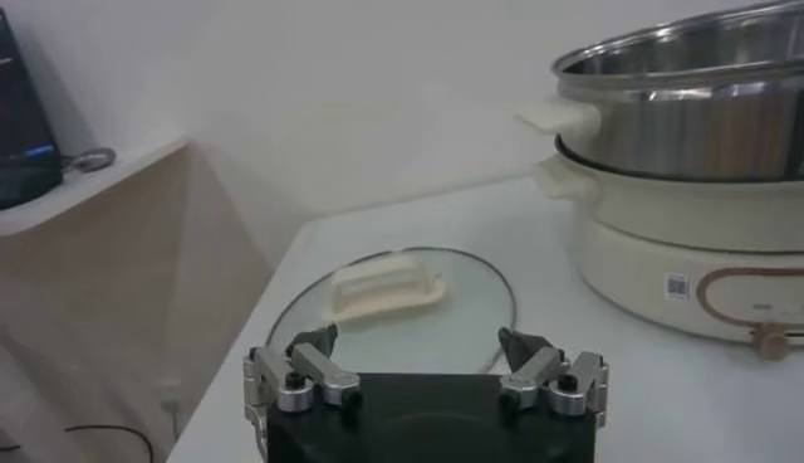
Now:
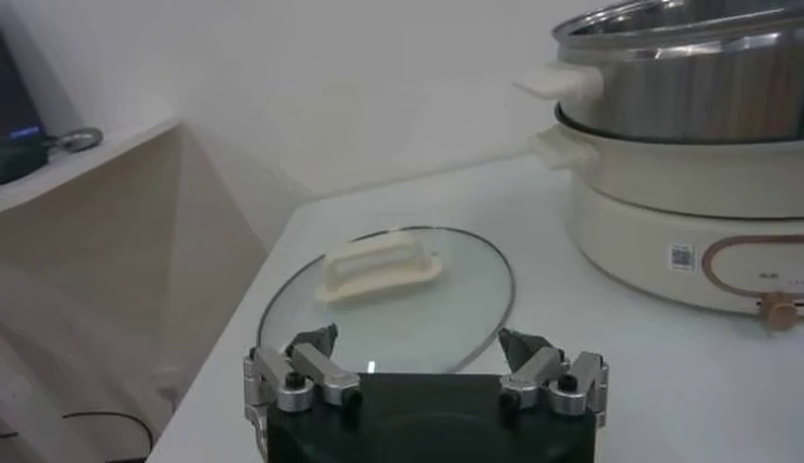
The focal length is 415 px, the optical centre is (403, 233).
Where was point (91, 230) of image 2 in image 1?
[99, 245]
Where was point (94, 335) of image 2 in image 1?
[99, 348]
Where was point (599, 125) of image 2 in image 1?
[598, 158]
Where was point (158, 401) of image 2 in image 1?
[161, 415]
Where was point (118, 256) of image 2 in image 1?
[125, 270]
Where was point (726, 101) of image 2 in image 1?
[717, 142]
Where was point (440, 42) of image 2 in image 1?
[444, 67]
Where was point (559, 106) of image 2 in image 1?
[559, 137]
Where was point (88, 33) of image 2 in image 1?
[104, 56]
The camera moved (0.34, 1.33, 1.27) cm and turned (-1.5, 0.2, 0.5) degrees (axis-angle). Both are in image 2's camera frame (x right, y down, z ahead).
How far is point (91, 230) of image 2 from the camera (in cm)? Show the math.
In image 1: (99, 245)
Lens distortion: small
Corrected for the turn = (99, 245) rotated by (1.5, -0.2, -0.5) degrees = (97, 237)
Shift in y = 237 - 230 = 7 px, too small to triangulate
Depth ≈ 86.4 cm
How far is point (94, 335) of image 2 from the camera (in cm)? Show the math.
In image 1: (99, 348)
Lens distortion: small
Corrected for the turn = (99, 348) rotated by (1.5, -0.2, -0.5) degrees = (100, 339)
Shift in x = 100 - 94 = 6 px, too small to triangulate
Depth ≈ 100.8 cm
